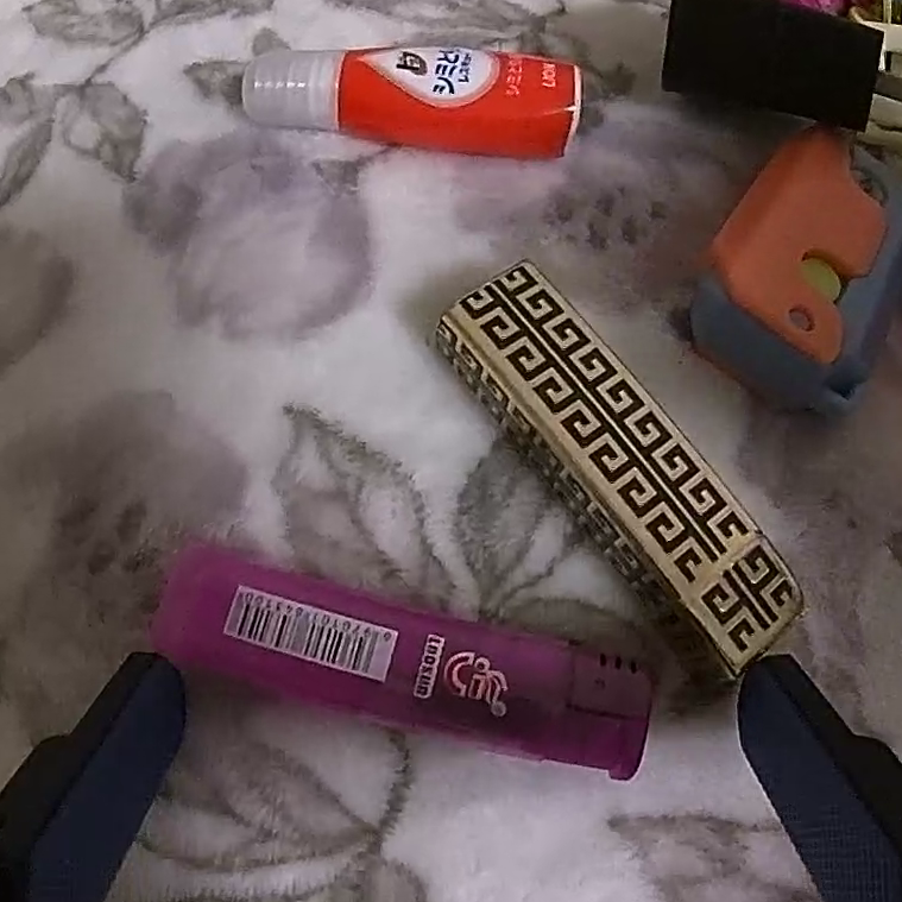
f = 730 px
Find the true width of the purple lighter seen at (x=401, y=673). Use metres. Number only.
Answer: 0.018
Please estimate how far the red glue bottle seen at (x=424, y=102) lies from the purple lighter seen at (x=401, y=673). Use metres. Number only.
Answer: 0.113
The purple lighter seen at (x=401, y=673) is how far from the camera in metres? Number only.
Answer: 0.106
What's the camera depth reading for the red glue bottle seen at (x=424, y=102) in metres? Number only.
Answer: 0.141
